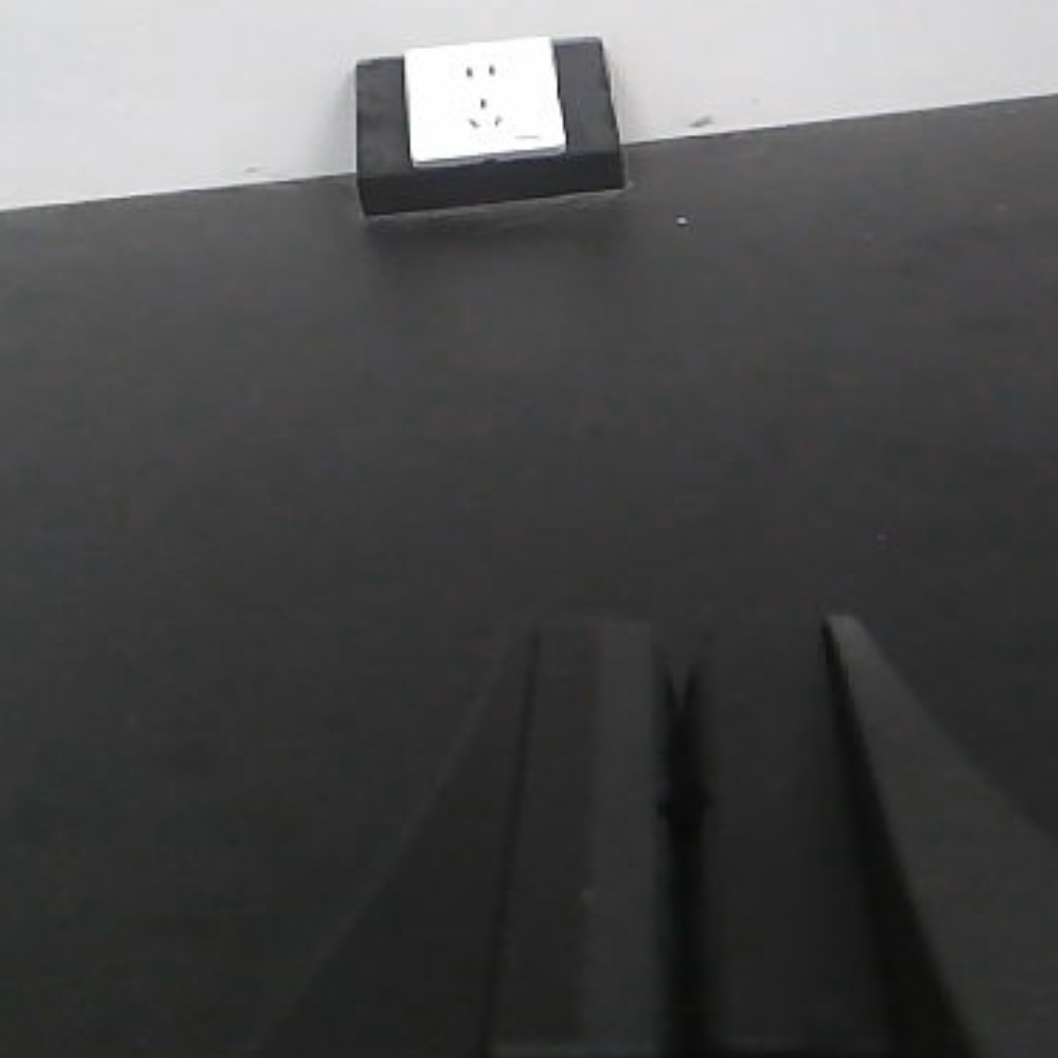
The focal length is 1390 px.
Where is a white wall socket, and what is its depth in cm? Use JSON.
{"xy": [482, 103], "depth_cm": 76.7}
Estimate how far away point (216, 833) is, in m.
0.335
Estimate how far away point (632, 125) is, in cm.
87.7
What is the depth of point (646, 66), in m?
0.865
